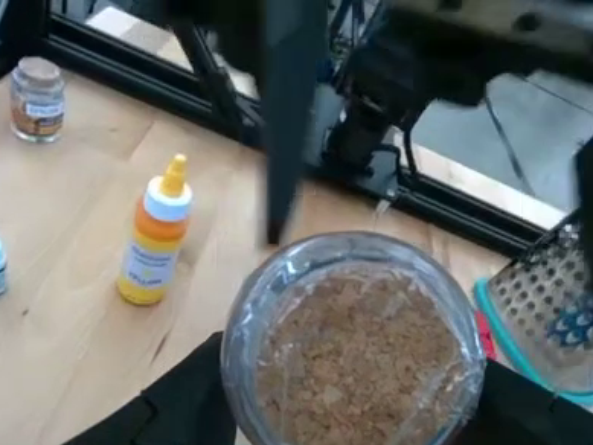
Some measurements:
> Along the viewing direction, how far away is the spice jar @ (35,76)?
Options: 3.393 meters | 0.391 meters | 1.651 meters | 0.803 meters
0.391 meters
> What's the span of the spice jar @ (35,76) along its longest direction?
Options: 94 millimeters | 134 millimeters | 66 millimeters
66 millimeters
